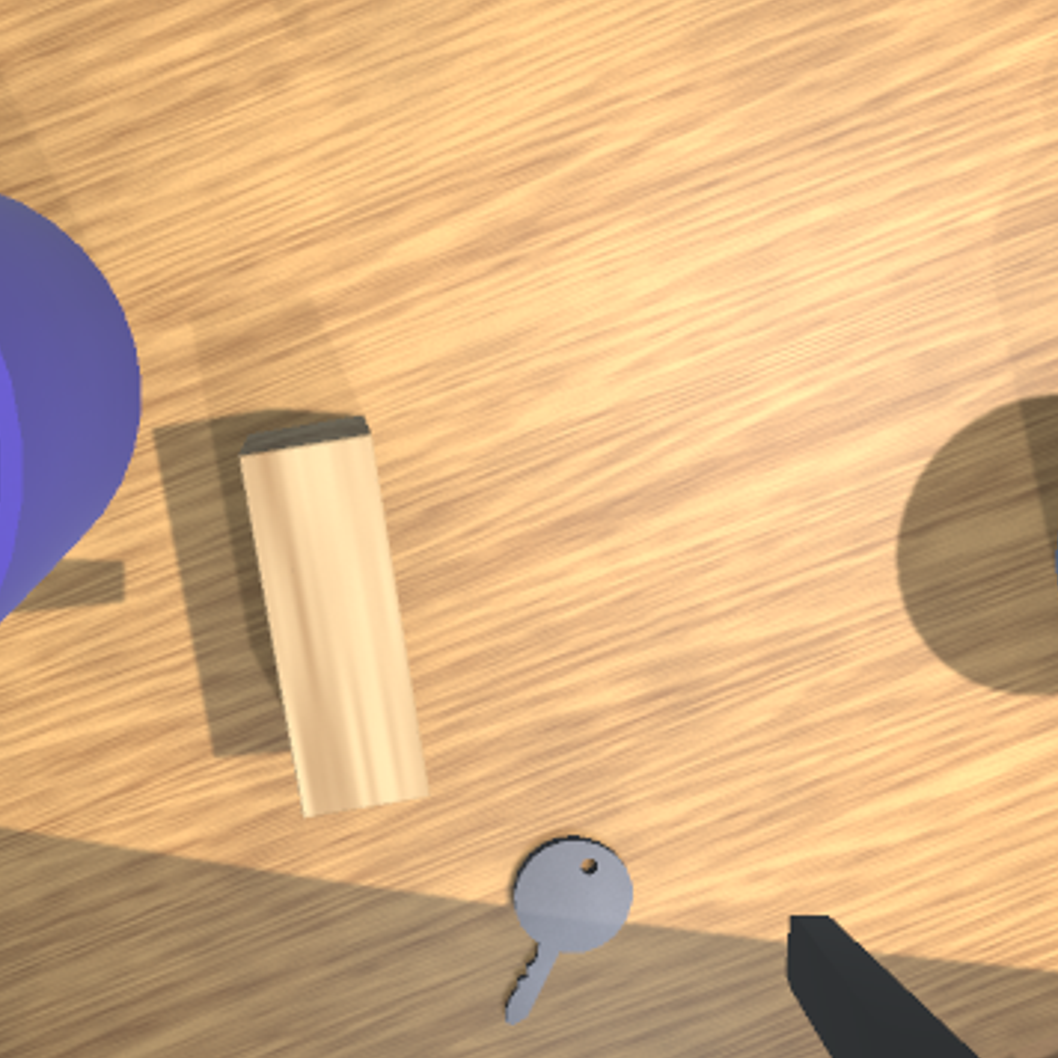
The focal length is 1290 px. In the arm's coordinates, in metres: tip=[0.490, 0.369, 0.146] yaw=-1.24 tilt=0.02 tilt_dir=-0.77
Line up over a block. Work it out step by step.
Block: pixel (334, 616)
Spot straight below the gripper: (328, 623)
Offset right in the picture: about 0.001 m
Offset up in the picture: about 0.001 m
Picture right, in the arm's axes = (cos(yaw), sin(yaw)) = (cos(-1.24), sin(-1.24)) = (0.325, -0.946)
Picture up, in the arm's axes = (-sin(yaw), cos(yaw)) = (0.946, 0.325)
Move = offset right * picture right + offset up * picture up = 0.001 * (0.325, -0.946) + 0.001 * (0.946, 0.325) = (0.001, -0.001) m
New position = tip + move = (0.490, 0.369) + (0.001, -0.001) = (0.491, 0.368) m
Length of the move = sqrt(0.001^2 + (-0.001)^2) = 0.001 m
Lined up before moving (within 0.02 m)? 0.001 < 0.02, so yes
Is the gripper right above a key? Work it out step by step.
Key: pixel (566, 907)
Spot straight below the gripper: (328, 623)
Offset right in the picture: about 0.055 m
Offset up in the picture: about -0.077 m
Picture right, in the arm's axes = (cos(yaw), sin(yaw)) = (cos(-1.24), sin(-1.24)) = (0.325, -0.946)
Picture up, in the arm's axes = (-sin(yaw), cos(yaw)) = (0.946, 0.325)
Move = offset right * picture right + offset up * picture up = 0.055 * (0.325, -0.946) + (-0.077) * (0.946, 0.325) = (-0.055, -0.077) m
New position = tip + move = (0.490, 0.369) + (-0.055, -0.077) = (0.435, 0.292) m
Length of the move = sqrt((-0.055)^2 + (-0.077)^2) = 0.095 m
Lined up (within 0.02 m)? 0.095 >= 0.02, so no
